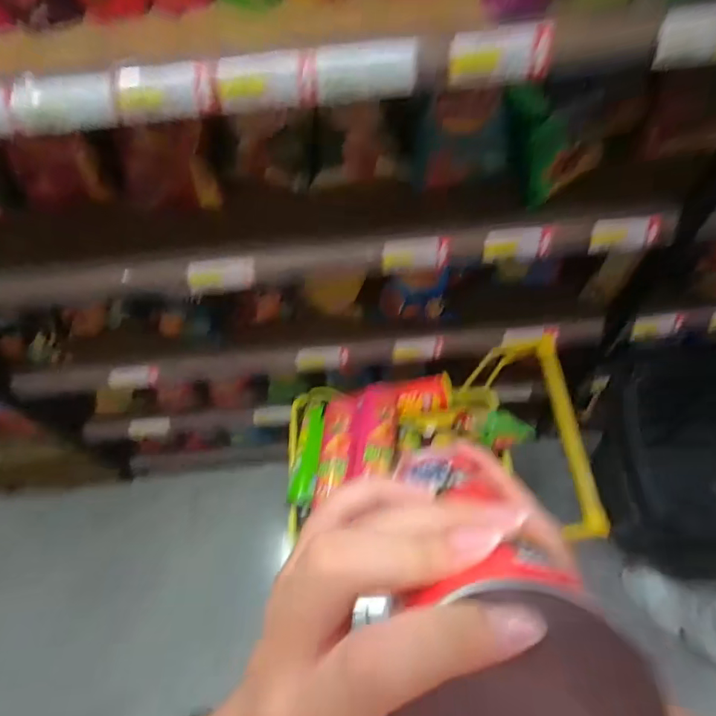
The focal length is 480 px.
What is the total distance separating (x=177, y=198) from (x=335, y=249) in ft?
0.90

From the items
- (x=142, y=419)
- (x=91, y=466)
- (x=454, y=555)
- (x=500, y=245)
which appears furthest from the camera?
(x=91, y=466)

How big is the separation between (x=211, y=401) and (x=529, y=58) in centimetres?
91.2

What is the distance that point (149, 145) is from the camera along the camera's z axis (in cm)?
65.3

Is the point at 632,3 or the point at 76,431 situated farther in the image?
the point at 76,431

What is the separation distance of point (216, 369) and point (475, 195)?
2.061 feet

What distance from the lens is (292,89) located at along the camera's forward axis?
462mm

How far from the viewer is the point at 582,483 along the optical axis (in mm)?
758

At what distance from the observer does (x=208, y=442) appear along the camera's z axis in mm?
1307

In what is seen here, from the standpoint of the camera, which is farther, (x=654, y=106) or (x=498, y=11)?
(x=654, y=106)

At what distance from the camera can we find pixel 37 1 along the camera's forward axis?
1.509 ft

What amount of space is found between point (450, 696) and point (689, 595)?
128.5 cm

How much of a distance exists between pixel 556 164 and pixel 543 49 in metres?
0.23

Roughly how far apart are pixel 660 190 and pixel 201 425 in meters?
1.05

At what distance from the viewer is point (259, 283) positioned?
34.19 inches

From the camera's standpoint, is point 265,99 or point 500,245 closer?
point 265,99

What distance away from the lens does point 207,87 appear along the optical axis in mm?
463

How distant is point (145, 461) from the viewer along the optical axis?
1329 millimetres

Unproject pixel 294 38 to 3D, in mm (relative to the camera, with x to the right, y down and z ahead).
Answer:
(-74, -370, 560)

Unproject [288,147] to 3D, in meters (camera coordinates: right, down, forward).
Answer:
(-0.101, -0.305, 0.699)

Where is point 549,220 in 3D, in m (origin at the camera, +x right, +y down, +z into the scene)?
(0.274, -0.197, 0.690)

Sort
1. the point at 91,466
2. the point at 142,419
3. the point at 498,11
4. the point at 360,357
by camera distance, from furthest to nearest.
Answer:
the point at 91,466 > the point at 142,419 > the point at 360,357 > the point at 498,11

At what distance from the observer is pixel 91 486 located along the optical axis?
54.05 inches
